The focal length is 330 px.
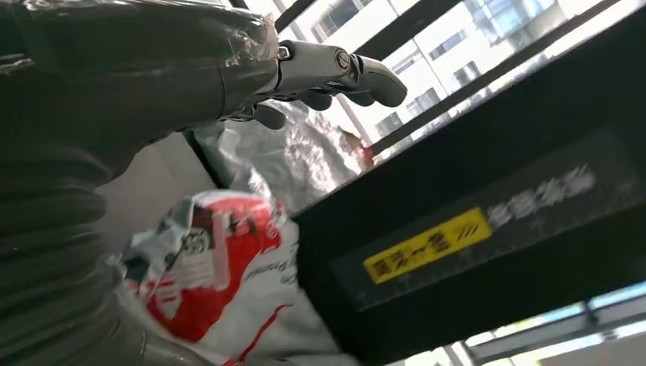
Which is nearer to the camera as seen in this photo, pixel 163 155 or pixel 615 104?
pixel 615 104

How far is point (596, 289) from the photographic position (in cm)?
21.1

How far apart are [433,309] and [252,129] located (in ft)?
0.939

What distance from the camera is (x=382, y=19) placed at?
2.552 metres

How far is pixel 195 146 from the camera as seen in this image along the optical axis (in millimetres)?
368

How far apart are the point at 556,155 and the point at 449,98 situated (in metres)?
2.573

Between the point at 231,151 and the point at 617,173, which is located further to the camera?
the point at 231,151

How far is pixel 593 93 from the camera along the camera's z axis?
187 millimetres

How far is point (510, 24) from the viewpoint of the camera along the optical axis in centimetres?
228.8

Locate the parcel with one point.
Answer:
(220, 267)

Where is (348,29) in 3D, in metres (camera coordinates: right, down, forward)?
(0.188, -1.273, 2.661)

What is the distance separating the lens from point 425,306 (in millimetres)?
251

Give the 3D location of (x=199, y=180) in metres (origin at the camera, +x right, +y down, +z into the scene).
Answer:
(-0.128, -0.005, 0.332)

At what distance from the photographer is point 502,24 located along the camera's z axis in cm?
230.0

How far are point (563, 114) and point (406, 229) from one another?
4.79 inches

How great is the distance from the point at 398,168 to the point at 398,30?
2.603 metres

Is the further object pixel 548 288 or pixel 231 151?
pixel 231 151

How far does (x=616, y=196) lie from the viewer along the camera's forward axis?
0.640 feet
